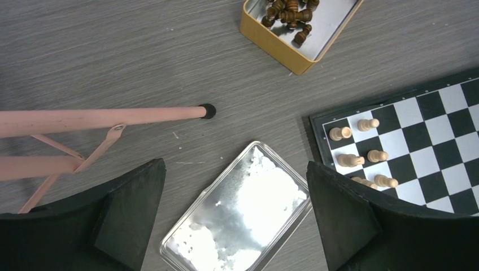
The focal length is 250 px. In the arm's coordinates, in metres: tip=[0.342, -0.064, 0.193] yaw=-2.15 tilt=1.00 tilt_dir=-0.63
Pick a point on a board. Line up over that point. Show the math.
Board: at (426, 134)
Where the gripper would land: (225, 166)
Gap right in the picture ~ 0.277 m
Gap up in the picture ~ 0.045 m
Picture right, in the arm's axes = (cos(yaw), sin(yaw)) = (cos(-2.15), sin(-2.15)) = (-0.547, -0.837)
Picture up, in the arm's axes = (-sin(yaw), cos(yaw)) = (0.837, -0.547)
Move = gap right * picture right + gap up * picture up = 0.277 * (-0.547, -0.837) + 0.045 * (0.837, -0.547) = (-0.114, -0.256) m
Goal = tip + move = (0.342, -0.064) + (-0.114, -0.256) = (0.228, -0.320) m
Length of the move = sqrt((-0.114)**2 + (-0.256)**2) = 0.280 m
Lined up before moving (within 0.02 m)? 0.280 >= 0.02, so no
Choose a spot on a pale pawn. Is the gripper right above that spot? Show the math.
Pale pawn: at (338, 132)
Where the gripper would land: (225, 166)
Gap right in the picture ~ 0.139 m
Gap up in the picture ~ 0.041 m
Picture right, in the arm's axes = (cos(yaw), sin(yaw)) = (cos(-2.15), sin(-2.15)) = (-0.547, -0.837)
Picture up, in the arm's axes = (-sin(yaw), cos(yaw)) = (0.837, -0.547)
Move = gap right * picture right + gap up * picture up = 0.139 * (-0.547, -0.837) + 0.041 * (0.837, -0.547) = (-0.042, -0.139) m
Goal = tip + move = (0.342, -0.064) + (-0.042, -0.139) = (0.300, -0.203) m
Length of the move = sqrt((-0.042)**2 + (-0.139)**2) = 0.145 m
Lined up (within 0.02 m)? 0.145 >= 0.02, so no
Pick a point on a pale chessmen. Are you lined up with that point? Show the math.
Pale chessmen: at (366, 124)
Where the gripper would land: (225, 166)
Gap right in the picture ~ 0.178 m
Gap up in the picture ~ 0.053 m
Picture right, in the arm's axes = (cos(yaw), sin(yaw)) = (cos(-2.15), sin(-2.15)) = (-0.547, -0.837)
Picture up, in the arm's axes = (-sin(yaw), cos(yaw)) = (0.837, -0.547)
Move = gap right * picture right + gap up * picture up = 0.178 * (-0.547, -0.837) + 0.053 * (0.837, -0.547) = (-0.053, -0.178) m
Goal = tip + move = (0.342, -0.064) + (-0.053, -0.178) = (0.289, -0.242) m
Length of the move = sqrt((-0.053)**2 + (-0.178)**2) = 0.186 m
Lined up (within 0.02 m)? 0.186 >= 0.02, so no
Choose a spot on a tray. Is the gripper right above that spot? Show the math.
Tray: at (247, 213)
Where the gripper would land: (225, 166)
Gap right in the picture ~ 0.029 m
Gap up in the picture ~ -0.061 m
Picture right, in the arm's axes = (cos(yaw), sin(yaw)) = (cos(-2.15), sin(-2.15)) = (-0.547, -0.837)
Picture up, in the arm's axes = (-sin(yaw), cos(yaw)) = (0.837, -0.547)
Move = gap right * picture right + gap up * picture up = 0.029 * (-0.547, -0.837) + (-0.061) * (0.837, -0.547) = (-0.067, 0.009) m
Goal = tip + move = (0.342, -0.064) + (-0.067, 0.009) = (0.275, -0.055) m
Length of the move = sqrt((-0.067)**2 + 0.009**2) = 0.068 m
Lined up (within 0.02 m)? 0.068 >= 0.02, so no
